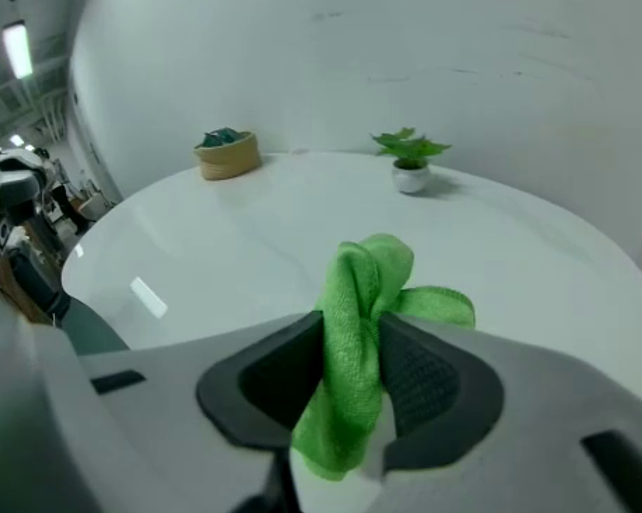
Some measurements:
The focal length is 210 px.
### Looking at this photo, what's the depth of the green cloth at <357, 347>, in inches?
4.2 inches

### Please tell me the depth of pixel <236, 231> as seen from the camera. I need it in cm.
32.8 centimeters

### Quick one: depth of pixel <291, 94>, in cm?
43.0 centimeters

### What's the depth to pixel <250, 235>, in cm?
31.4 centimeters

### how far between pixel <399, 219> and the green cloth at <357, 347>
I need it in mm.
208 millimeters

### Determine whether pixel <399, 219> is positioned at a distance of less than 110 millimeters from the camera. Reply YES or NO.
NO

